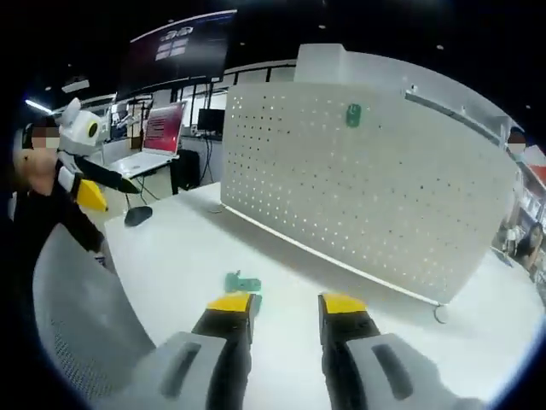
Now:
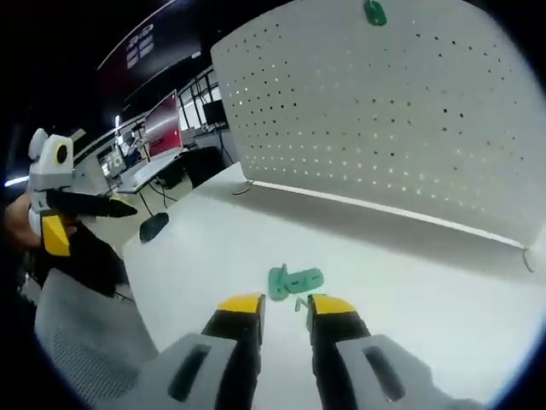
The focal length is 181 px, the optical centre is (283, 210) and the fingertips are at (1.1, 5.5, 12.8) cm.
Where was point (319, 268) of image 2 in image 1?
[260, 279]
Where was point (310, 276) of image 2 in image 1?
[253, 283]
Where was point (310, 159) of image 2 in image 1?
[273, 200]
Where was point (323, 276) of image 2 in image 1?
[261, 285]
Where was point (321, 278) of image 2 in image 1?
[259, 285]
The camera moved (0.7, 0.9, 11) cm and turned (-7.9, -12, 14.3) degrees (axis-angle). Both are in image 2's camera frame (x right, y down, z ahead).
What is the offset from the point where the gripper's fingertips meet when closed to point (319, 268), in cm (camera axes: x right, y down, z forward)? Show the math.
Same point in image 1: (260, 279)
Lens distortion: too large to triangulate
Estimated depth: about 21.8 cm
Right of the camera: about 4.5 cm
Down from the camera: about 7.3 cm
Offset = (right, down, depth) - fingertips = (4.5, 7.3, 21.8) - (1.1, 5.5, 12.8) = (3.4, 1.8, 9.0) cm
Would closing now pinch that exact spot? no
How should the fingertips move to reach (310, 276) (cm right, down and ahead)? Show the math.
Same point in image 1: (253, 283)
Lens distortion: too large to triangulate
Estimated depth: about 20.2 cm
Right of the camera: about 3.2 cm
Down from the camera: about 7.8 cm
Offset = (right, down, depth) - fingertips = (3.2, 7.8, 20.2) - (1.1, 5.5, 12.8) = (2.1, 2.3, 7.4) cm
Would closing now pinch that exact spot? no
